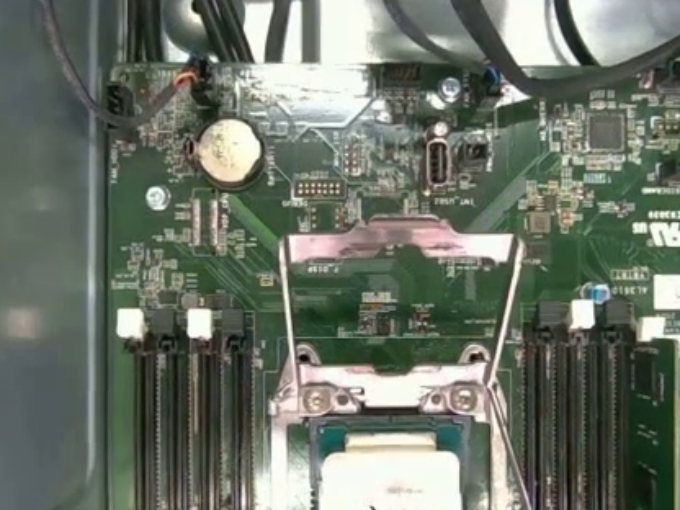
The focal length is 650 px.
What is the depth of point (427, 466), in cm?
20.0
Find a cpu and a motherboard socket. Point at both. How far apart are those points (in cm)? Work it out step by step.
Cpu: at (389, 497), depth ≈ 19.7 cm
Motherboard socket: at (290, 501), depth ≈ 20.8 cm
Gap across the image ≈ 3.2 cm
Depth gap = 20.8 − 19.7 = 1.1 cm
Straight-line distance = √(gap across the image² + depth gap²) = √(3.2² + 1.1²) = 3.4 cm
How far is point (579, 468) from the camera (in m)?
0.212
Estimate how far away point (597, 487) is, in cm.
21.1
